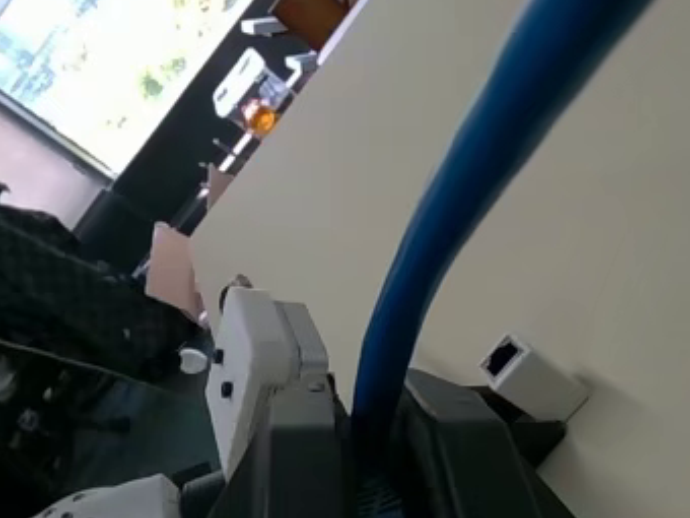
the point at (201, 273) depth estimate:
875 mm
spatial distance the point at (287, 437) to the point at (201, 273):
814 mm
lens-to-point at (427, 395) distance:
85 mm
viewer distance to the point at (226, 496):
72 mm
